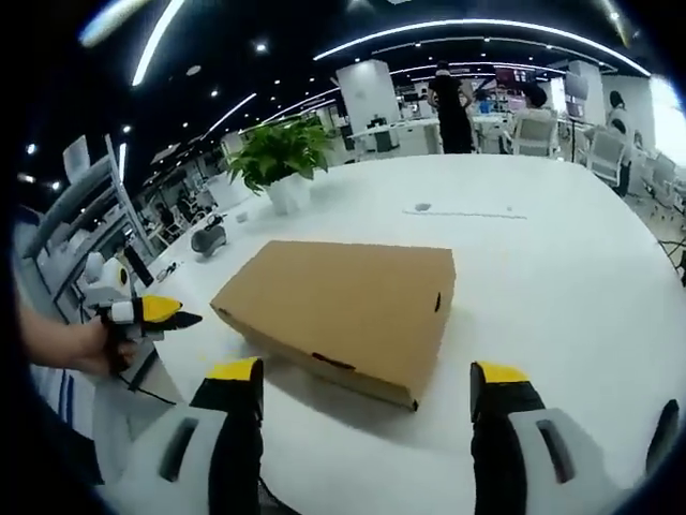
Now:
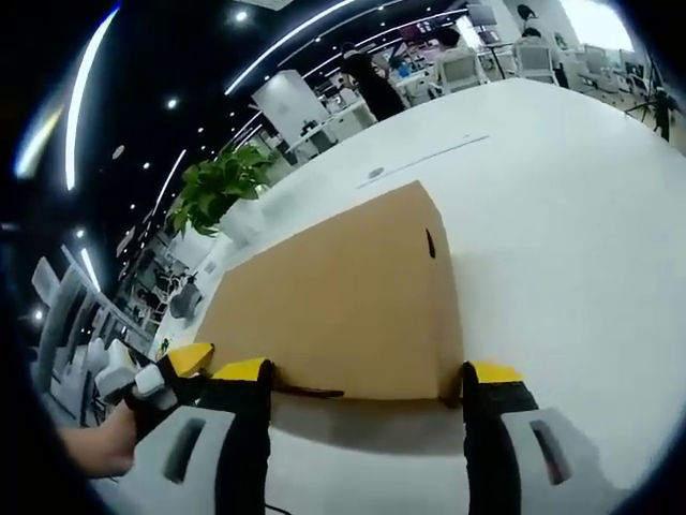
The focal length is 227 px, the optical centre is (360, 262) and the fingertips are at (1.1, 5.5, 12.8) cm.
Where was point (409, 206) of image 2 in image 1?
[435, 268]
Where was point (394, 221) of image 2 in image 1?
[421, 274]
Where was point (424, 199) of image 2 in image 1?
[448, 266]
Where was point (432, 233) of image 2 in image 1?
[442, 295]
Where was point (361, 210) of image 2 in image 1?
[396, 252]
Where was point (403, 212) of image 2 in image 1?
[428, 271]
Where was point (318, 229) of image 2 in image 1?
[355, 248]
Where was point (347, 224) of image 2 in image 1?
[380, 257]
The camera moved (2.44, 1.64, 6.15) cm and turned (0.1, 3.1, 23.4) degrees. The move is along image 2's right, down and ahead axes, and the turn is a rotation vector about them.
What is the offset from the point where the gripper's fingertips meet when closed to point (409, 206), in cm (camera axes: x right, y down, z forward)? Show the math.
Same point in image 1: (435, 268)
Lens distortion: small
Corrected for the turn = (435, 268) rotated by (-0.1, -3.1, -23.4) degrees = (418, 241)
Shift in y = 241 − 206 = 35 px
Pixels from centre = 241 − 262 = -21 px
Depth = (focal length × move down − pixels from centre × move ahead) / shift = (227 × 1.64 − (-21) × 6.15) / 35 = (372.28 − (-129.15)) / 35 = 501.43 / 35 = 14.3 cm
Right of the camera ≈ 3.3 cm
Down from the camera ≈ -3.6 cm
Offset = (right, down, depth) − fingertips = (3.3, -3.6, 14.3) − (1.1, 5.5, 12.8) = (2.2, -9.1, 1.5) cm
Between the fingers? no
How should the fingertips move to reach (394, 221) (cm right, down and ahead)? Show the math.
Same point in image 1: (421, 274)
Lens distortion: small
Corrected for the turn = (421, 274) rotated by (-0.1, -3.1, -23.4) degrees = (408, 252)
Shift in y = 252 − 221 = 31 px
Pixels from centre = 252 − 262 = -10 px
Depth = (focal length × move down − pixels from centre × move ahead) / shift = (227 × 1.64 − (-10) × 6.15) / 31 = (372.28 − (-61.5)) / 31 = 433.78 / 31 = 14.0 cm
Right of the camera = (x − centre x) × depth / focal length = (394 − 360) × 14.0 / 227 = 2.1 cm
Down from the camera = (y − centre y) × depth / focal length = (221 − 262) × 14.0 / 227 = -2.5 cm
Offset = (right, down, depth) − fingertips = (2.1, -2.5, 14.0) − (1.1, 5.5, 12.8) = (1.0, -8.0, 1.2) cm
Between the fingers? no
